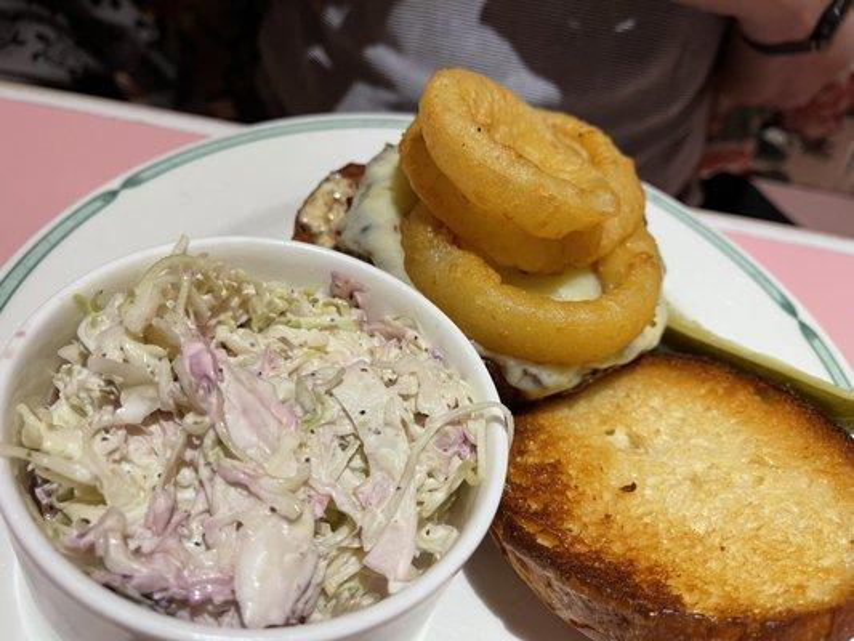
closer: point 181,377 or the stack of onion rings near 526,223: Point 181,377.
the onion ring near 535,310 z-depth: 442mm.
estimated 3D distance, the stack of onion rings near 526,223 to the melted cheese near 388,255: 47mm.
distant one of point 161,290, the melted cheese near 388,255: The melted cheese near 388,255.
